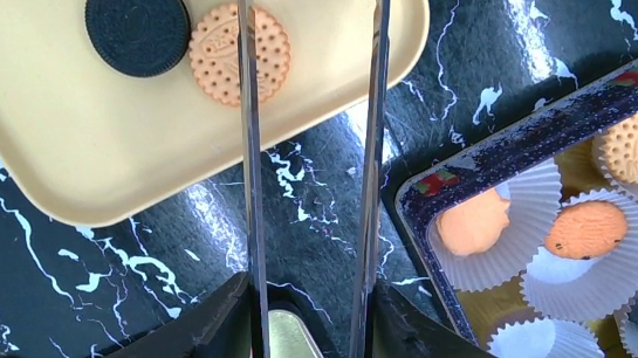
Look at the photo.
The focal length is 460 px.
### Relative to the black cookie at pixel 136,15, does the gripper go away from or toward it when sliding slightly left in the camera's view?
toward

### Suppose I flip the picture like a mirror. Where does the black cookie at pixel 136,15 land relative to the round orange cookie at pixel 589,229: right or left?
right

